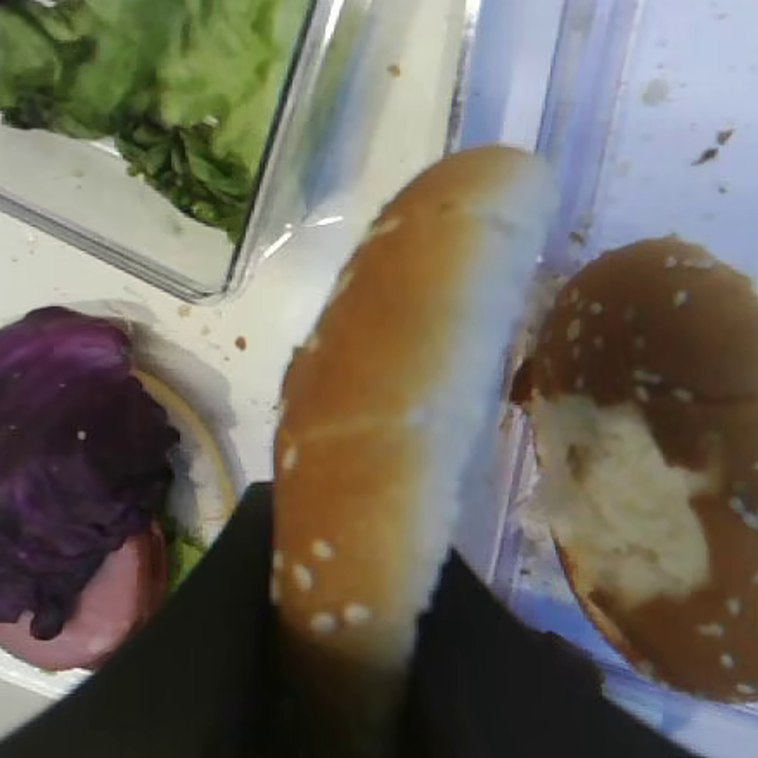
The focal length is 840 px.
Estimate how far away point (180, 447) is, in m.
0.24
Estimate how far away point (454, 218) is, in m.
0.08
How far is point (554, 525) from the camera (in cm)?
17.6
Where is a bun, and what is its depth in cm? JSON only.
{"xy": [694, 502], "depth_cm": 13.8}
